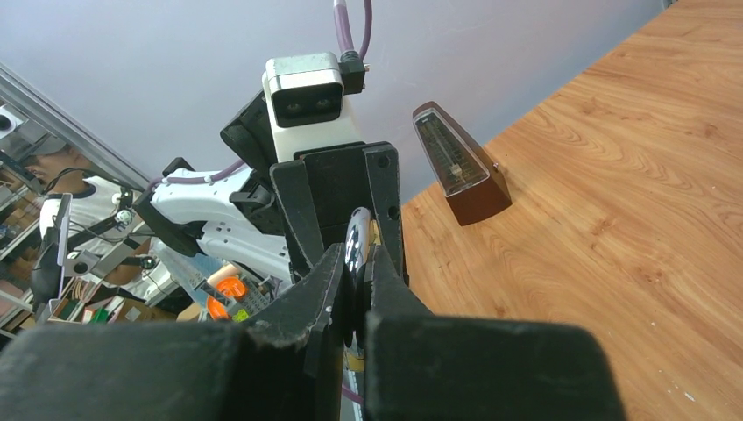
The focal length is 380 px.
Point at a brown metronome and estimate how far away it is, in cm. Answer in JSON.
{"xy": [468, 174], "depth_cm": 58.6}
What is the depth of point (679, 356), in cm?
34.5
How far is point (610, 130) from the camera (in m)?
0.576
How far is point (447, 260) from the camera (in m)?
0.610
